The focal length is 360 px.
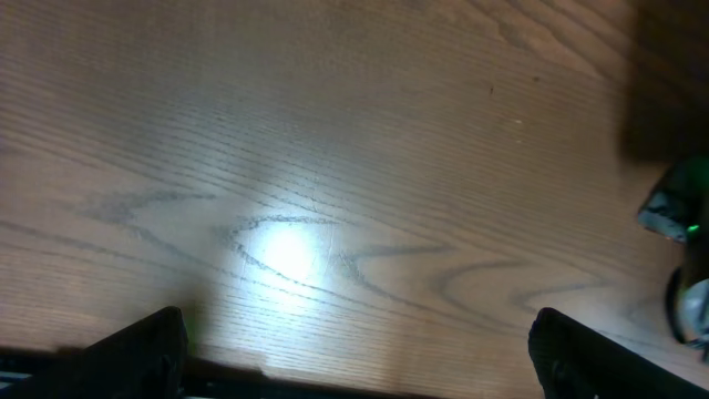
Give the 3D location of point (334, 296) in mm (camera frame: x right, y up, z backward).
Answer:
(-23, -95, -356)

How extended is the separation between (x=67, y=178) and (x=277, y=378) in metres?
0.278

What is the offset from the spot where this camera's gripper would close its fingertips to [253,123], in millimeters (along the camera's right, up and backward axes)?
(-81, 94, -188)

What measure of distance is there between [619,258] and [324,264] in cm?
31.1

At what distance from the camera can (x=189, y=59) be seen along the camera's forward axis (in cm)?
26.0

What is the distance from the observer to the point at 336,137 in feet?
0.965

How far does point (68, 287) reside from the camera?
321 mm

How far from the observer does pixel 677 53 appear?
296mm

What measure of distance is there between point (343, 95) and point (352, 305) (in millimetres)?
204

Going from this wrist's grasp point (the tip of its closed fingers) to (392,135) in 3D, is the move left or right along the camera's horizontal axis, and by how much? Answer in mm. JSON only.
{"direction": "right", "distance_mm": 31}

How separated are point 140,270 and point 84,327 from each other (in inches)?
3.46

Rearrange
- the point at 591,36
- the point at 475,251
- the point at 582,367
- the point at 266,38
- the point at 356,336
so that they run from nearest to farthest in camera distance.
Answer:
the point at 582,367 < the point at 266,38 < the point at 591,36 < the point at 475,251 < the point at 356,336

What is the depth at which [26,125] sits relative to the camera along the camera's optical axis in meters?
0.265

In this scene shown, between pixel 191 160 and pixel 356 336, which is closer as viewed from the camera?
pixel 191 160

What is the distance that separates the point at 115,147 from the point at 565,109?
0.369 m

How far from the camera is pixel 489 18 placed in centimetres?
27.0

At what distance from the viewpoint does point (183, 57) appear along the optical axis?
259mm

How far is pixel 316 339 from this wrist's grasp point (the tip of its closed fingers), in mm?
304

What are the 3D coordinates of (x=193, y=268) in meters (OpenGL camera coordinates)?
(-0.149, -0.063, -0.327)

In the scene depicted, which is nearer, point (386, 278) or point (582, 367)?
point (582, 367)

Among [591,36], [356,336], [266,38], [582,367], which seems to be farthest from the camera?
[356,336]

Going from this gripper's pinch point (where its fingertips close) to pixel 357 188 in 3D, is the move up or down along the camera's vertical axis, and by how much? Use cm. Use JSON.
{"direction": "up", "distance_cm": 4.4}

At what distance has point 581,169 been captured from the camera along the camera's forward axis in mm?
329

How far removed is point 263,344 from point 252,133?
0.219 metres

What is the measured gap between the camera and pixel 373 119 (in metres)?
0.291

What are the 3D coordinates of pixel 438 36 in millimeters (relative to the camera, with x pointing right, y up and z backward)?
(62, 124, -271)

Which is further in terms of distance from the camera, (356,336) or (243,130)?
(356,336)
